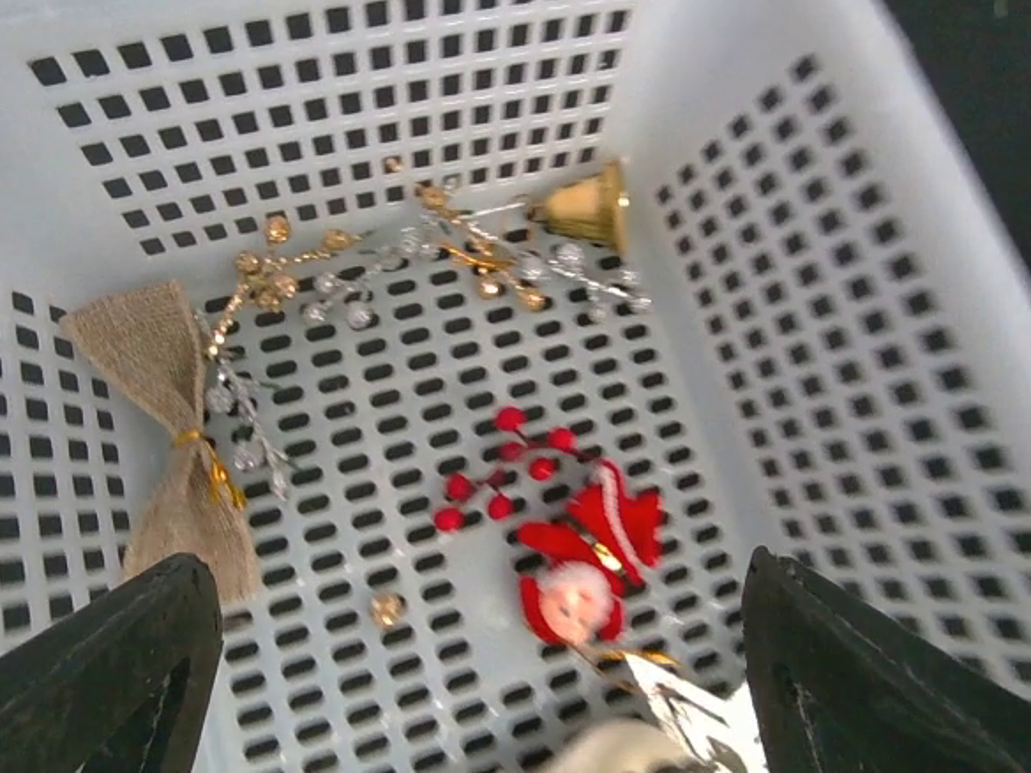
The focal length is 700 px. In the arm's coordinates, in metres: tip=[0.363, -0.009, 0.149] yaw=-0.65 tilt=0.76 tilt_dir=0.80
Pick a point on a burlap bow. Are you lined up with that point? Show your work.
Burlap bow: pixel (214, 528)
Spot straight below the gripper: (442, 583)
Gap right in the picture: about -0.071 m
Gap up in the picture: about 0.016 m
Picture right, in the arm's axes = (cos(yaw), sin(yaw)) = (cos(-0.65), sin(-0.65)) = (0.796, -0.605)
Picture up, in the arm's axes = (-sin(yaw), cos(yaw)) = (0.605, 0.796)
Move = gap right * picture right + gap up * picture up = -0.071 * (0.796, -0.605) + 0.016 * (0.605, 0.796) = (-0.047, 0.056) m
New position = tip + move = (0.363, -0.009) + (-0.047, 0.056) = (0.316, 0.047) m
Distance to move = sqrt((-0.047)^2 + 0.056^2) = 0.073 m
Lined up (within 0.02 m)? 0.073 >= 0.02, so no
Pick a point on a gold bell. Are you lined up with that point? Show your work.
Gold bell: pixel (586, 203)
Spot straight below the gripper: (442, 583)
Gap right in the picture: about 0.047 m
Gap up in the picture: about 0.127 m
Picture right, in the arm's axes = (cos(yaw), sin(yaw)) = (cos(-0.65), sin(-0.65)) = (0.796, -0.605)
Picture up, in the arm's axes = (-sin(yaw), cos(yaw)) = (0.605, 0.796)
Move = gap right * picture right + gap up * picture up = 0.047 * (0.796, -0.605) + 0.127 * (0.605, 0.796) = (0.114, 0.073) m
New position = tip + move = (0.363, -0.009) + (0.114, 0.073) = (0.477, 0.064) m
Distance to move = sqrt(0.114^2 + 0.073^2) = 0.135 m
Lined up (within 0.02 m)? 0.135 >= 0.02, so no
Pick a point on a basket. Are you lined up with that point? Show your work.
Basket: pixel (832, 315)
Spot straight below the gripper: (442, 583)
Gap right in the picture: about 0.109 m
Gap up in the picture: about 0.075 m
Picture right, in the arm's axes = (cos(yaw), sin(yaw)) = (cos(-0.65), sin(-0.65)) = (0.796, -0.605)
Picture up, in the arm's axes = (-sin(yaw), cos(yaw)) = (0.605, 0.796)
Move = gap right * picture right + gap up * picture up = 0.109 * (0.796, -0.605) + 0.075 * (0.605, 0.796) = (0.132, -0.006) m
New position = tip + move = (0.363, -0.009) + (0.132, -0.006) = (0.495, -0.015) m
Distance to move = sqrt(0.132^2 + (-0.006)^2) = 0.132 m
Lined up (within 0.02 m)? 0.132 >= 0.02, so no
